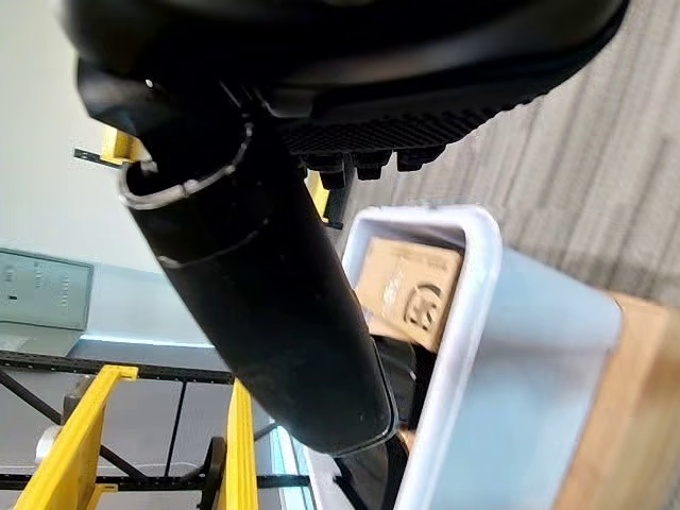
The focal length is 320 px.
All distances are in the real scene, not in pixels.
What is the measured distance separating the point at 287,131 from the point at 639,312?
0.556 meters

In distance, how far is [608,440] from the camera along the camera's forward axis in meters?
0.432

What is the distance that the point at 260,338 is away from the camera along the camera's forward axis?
65mm

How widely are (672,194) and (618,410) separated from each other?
1.339 feet

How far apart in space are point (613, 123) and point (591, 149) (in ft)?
0.199

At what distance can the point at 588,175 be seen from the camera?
2.379 ft

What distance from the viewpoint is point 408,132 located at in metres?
0.067

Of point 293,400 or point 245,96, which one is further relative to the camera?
point 293,400

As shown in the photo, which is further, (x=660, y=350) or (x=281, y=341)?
(x=660, y=350)

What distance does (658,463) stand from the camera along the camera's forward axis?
0.413 metres

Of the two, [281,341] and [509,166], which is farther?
[509,166]

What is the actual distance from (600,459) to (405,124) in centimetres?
58.6

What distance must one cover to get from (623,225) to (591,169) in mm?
162

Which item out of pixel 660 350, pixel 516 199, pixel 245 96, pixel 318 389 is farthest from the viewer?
pixel 516 199

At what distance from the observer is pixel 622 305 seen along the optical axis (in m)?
0.445

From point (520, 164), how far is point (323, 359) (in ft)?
3.466

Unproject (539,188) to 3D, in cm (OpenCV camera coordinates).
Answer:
(52.9, -20.1, 84.8)

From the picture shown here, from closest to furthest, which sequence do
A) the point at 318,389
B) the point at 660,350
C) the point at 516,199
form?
the point at 318,389
the point at 660,350
the point at 516,199

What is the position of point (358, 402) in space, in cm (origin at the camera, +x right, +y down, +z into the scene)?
(0.5, 3.3, 7.8)

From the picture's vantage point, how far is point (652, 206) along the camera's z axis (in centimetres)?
58.9

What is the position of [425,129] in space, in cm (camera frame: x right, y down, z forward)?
(1.8, -2.8, 6.6)

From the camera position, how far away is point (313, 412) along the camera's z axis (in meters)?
0.075

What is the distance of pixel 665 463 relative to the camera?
413mm
